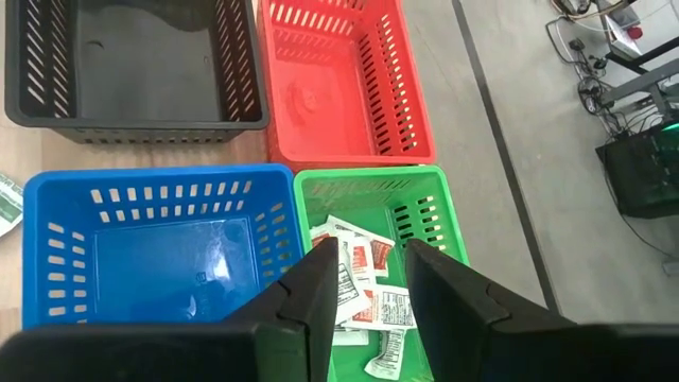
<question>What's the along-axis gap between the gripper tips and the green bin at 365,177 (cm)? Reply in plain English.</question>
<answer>Approximately 10.7 centimetres.</answer>
